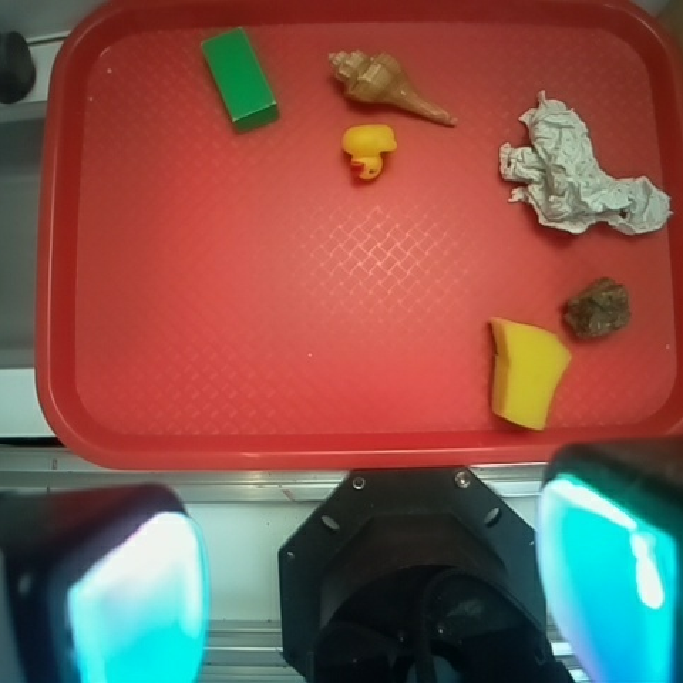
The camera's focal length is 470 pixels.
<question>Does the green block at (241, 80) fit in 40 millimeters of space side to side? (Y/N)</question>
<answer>Y</answer>
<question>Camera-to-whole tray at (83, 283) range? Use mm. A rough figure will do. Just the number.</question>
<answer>279</answer>
